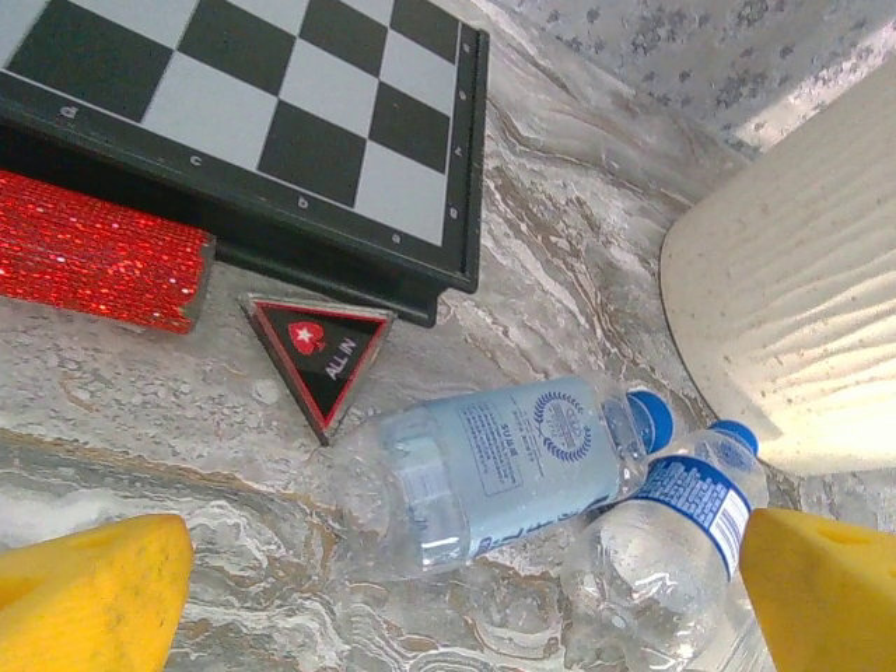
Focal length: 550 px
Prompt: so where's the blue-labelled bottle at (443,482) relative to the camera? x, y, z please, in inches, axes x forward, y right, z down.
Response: (7.0, -0.2, 1.9)

